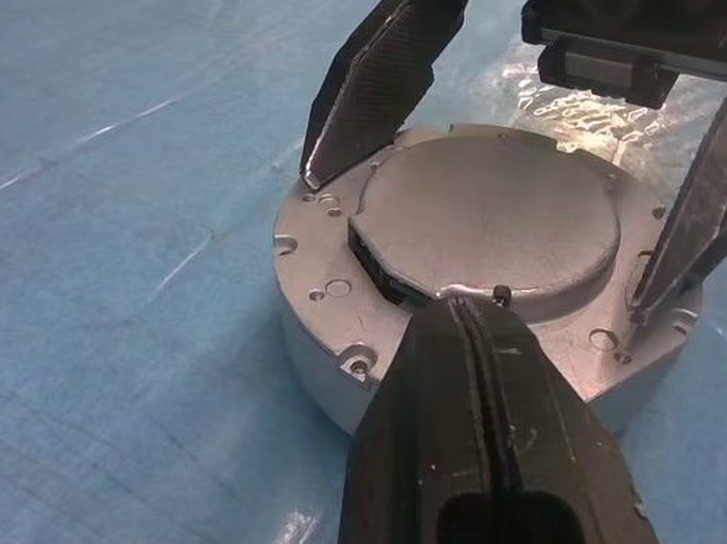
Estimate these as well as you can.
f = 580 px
Between the point at (518,394) and the motor housing at (326,307), which is further from where the shot was taken? motor housing at (326,307)
Between the point at (178,234) and the point at (308,210), which is further from where the shot was taken? point at (178,234)
Between the point at (97,76) and the point at (336,324), which is further from where the shot was taken? point at (97,76)
How far apart are the point at (321,328) and the point at (308,210) in real space, point to point in cm? Round it. Just the number. 3
